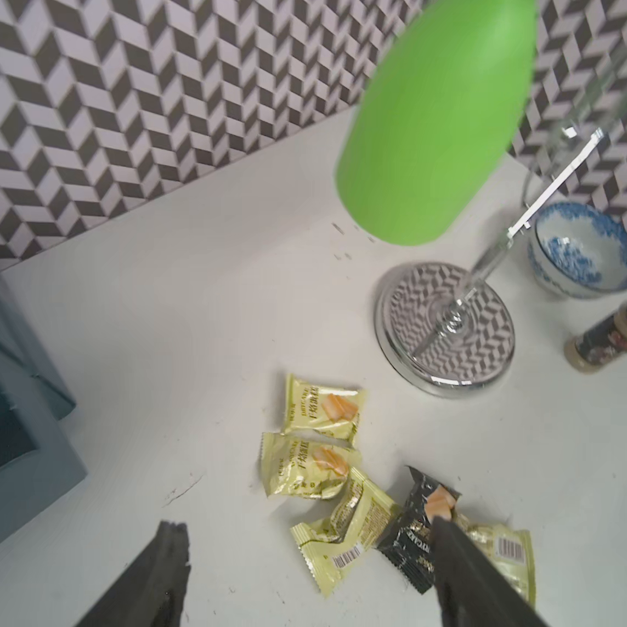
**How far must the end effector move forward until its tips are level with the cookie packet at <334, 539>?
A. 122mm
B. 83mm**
A

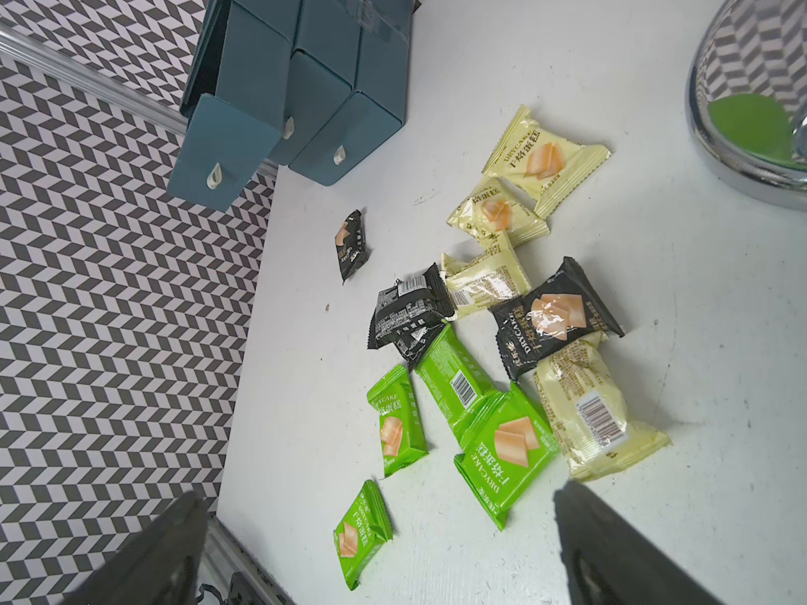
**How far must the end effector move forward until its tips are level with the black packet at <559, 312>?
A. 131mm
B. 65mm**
A

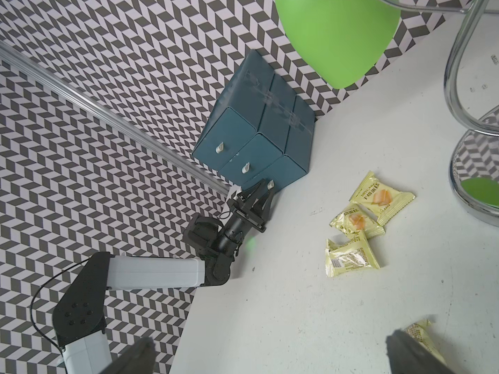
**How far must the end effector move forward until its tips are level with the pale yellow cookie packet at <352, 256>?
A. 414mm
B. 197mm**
B

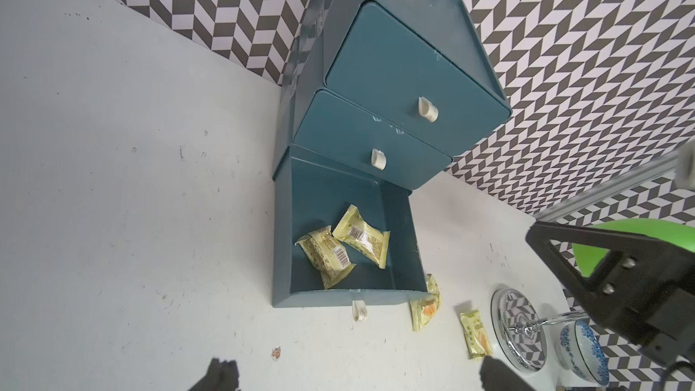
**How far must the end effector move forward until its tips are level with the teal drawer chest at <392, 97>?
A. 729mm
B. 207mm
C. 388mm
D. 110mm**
B

